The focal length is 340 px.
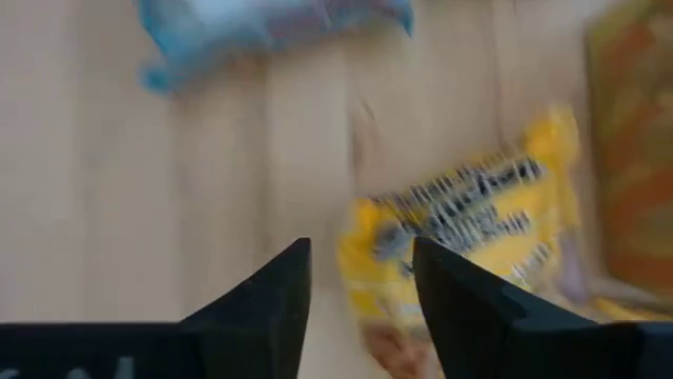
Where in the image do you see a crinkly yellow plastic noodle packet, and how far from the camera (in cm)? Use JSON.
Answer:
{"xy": [486, 223], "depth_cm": 14.5}

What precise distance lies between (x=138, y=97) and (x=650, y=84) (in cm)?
25.7

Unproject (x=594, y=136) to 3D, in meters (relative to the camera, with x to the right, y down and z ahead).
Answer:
(0.157, -0.033, 0.204)

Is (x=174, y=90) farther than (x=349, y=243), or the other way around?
(x=174, y=90)

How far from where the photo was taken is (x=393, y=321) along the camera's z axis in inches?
5.47

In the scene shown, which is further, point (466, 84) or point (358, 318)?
point (466, 84)

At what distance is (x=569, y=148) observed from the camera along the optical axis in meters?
0.162

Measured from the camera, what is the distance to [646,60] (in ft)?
0.561

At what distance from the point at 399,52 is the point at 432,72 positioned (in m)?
0.022

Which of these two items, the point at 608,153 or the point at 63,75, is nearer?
the point at 63,75

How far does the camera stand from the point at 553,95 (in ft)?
0.671

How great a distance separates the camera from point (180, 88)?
173 mm

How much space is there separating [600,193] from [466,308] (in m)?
0.185

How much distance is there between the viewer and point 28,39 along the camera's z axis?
0.535 ft

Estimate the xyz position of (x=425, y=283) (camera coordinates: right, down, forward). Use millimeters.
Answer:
(25, 26, 95)

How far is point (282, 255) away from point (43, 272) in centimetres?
14.1

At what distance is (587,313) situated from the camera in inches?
7.22

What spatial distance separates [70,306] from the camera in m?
0.160
